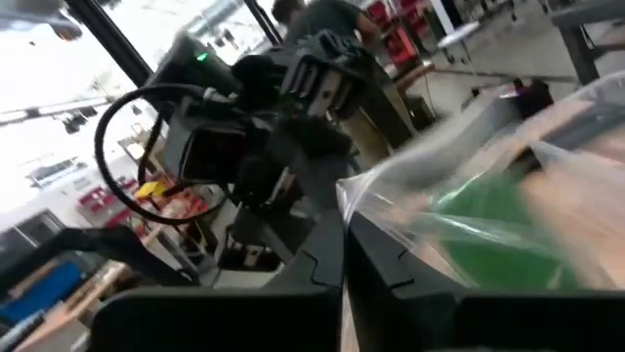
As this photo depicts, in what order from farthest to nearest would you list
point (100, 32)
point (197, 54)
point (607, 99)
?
point (100, 32)
point (607, 99)
point (197, 54)

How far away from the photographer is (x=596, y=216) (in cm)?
49.0

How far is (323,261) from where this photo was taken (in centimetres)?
6.9

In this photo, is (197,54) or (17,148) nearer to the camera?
(197,54)

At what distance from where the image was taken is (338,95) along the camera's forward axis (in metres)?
0.230

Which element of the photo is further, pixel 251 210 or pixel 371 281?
pixel 251 210

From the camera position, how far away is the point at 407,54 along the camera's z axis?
236.0 cm

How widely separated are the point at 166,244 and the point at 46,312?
116.1cm

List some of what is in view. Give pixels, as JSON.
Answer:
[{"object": "film", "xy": [459, 176]}]

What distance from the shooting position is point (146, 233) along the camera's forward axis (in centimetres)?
352.7

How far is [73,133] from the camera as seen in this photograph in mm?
4065

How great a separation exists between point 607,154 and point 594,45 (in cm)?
160.9

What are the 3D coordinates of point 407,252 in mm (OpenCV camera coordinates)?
(22, 18, 74)

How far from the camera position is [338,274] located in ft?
0.213

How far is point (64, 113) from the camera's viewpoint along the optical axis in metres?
3.985

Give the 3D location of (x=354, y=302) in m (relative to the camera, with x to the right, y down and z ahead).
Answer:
(0.012, 0.035, 0.087)

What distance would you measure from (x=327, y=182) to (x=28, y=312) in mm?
3797

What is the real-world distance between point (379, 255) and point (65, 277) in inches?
154.12
